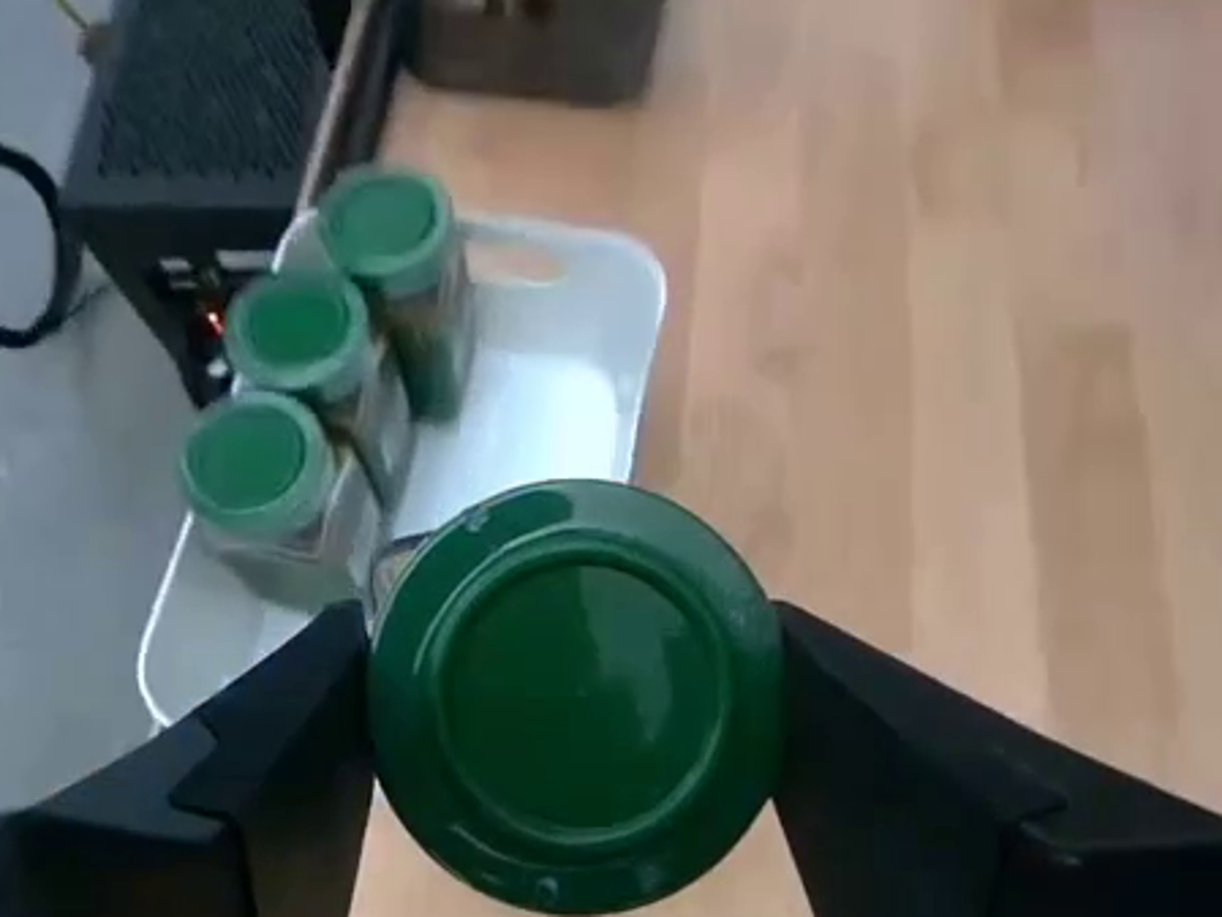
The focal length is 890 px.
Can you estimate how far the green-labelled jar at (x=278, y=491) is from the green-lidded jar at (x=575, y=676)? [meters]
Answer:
Roughly 0.177 meters in a straight line.
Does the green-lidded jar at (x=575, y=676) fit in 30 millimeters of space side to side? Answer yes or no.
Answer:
No.
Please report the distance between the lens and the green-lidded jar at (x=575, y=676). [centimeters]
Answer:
8.6 centimeters.
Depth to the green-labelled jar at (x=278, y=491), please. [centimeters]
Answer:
Approximately 24.9 centimeters.
